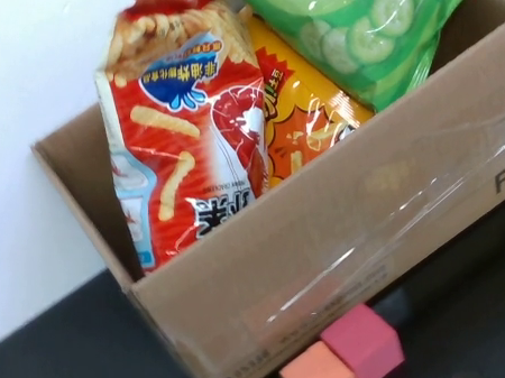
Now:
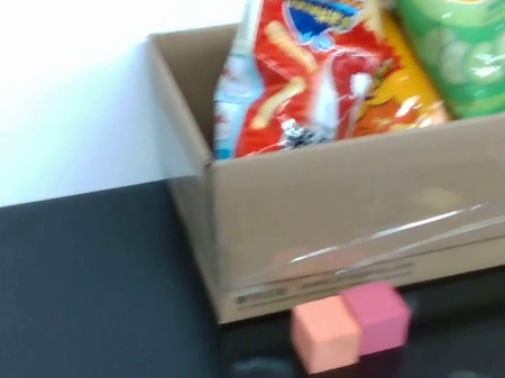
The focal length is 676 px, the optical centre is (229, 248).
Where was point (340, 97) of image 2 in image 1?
[238, 144]
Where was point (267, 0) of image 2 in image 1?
[118, 90]
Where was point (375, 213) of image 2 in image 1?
[323, 246]
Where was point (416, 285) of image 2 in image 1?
[397, 281]
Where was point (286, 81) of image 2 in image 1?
[175, 160]
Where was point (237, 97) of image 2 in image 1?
[135, 189]
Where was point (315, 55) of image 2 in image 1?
[194, 115]
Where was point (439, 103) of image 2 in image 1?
[341, 94]
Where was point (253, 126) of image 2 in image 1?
[161, 219]
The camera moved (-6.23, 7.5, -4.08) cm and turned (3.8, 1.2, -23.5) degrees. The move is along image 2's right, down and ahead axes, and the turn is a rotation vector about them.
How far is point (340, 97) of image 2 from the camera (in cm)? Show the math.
Match in image 1: (238, 144)
Lens distortion: small
With the camera's turn undone = (238, 144) rotated by (-3.8, -1.2, 23.5) degrees = (256, 198)
Shift in y = 198 - 97 = 101 px
Pixels from centre = 198 - 248 = -50 px
Depth = (focal length · move down - pixels from centre · move ahead) / shift = (676 · 7.5 - (-50) · (-4.08)) / 101 = (5070 - 204) / 101 = 4866 / 101 = 48.2 cm
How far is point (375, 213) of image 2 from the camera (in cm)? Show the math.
Match in image 1: (323, 246)
Lens distortion: small
With the camera's turn undone = (323, 246) rotated by (-3.8, -1.2, 23.5) degrees = (293, 324)
Shift in y = 324 - 213 = 111 px
Pixels from centre = 324 - 248 = 76 px
Depth = (focal length · move down - pixels from centre · move ahead) / shift = (676 · 7.5 - 76 · (-4.08)) / 111 = (5070 - (-310.08)) / 111 = 5380.08 / 111 = 48.5 cm
